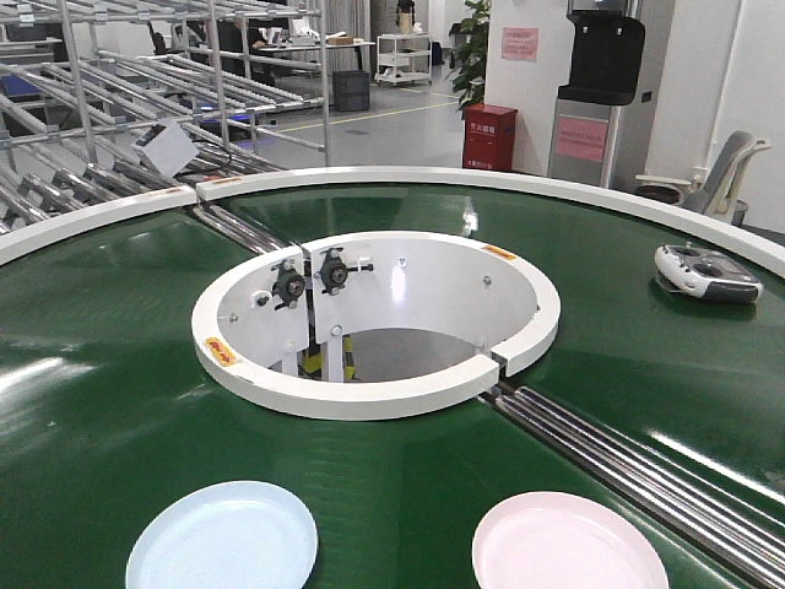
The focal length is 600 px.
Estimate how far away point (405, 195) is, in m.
1.824
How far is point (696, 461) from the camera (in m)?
0.750
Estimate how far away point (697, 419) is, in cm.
82.9
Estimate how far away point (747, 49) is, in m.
3.043
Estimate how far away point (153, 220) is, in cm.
154.8
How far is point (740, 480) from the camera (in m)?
0.719
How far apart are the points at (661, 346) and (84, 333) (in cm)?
97.3
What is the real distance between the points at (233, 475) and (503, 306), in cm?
68.1
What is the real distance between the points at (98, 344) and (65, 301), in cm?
20.0
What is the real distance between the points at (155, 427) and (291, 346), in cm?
49.1
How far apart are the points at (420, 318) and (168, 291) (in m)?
0.548
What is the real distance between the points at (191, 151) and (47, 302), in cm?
106.9
